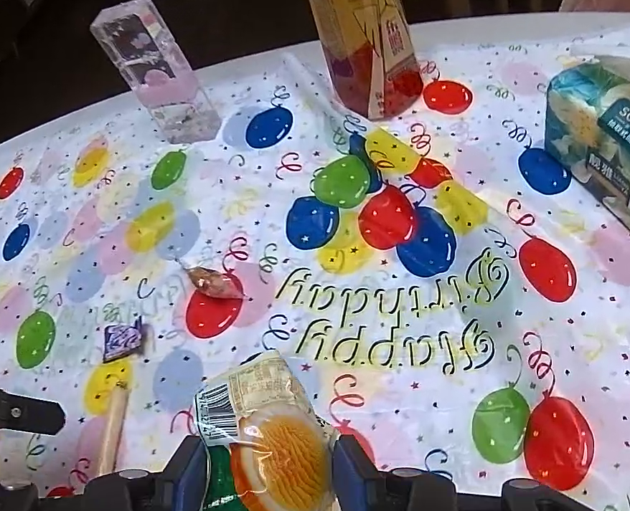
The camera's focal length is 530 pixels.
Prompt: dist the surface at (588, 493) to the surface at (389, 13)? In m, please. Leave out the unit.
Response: 0.333

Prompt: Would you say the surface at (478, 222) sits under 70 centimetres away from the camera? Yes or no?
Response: yes

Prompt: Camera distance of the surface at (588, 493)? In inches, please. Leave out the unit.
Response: 9.0

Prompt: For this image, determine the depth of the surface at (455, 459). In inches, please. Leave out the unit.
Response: 10.5

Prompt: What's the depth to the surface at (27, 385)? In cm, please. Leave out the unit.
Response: 37.7

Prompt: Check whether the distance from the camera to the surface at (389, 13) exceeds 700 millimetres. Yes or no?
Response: no

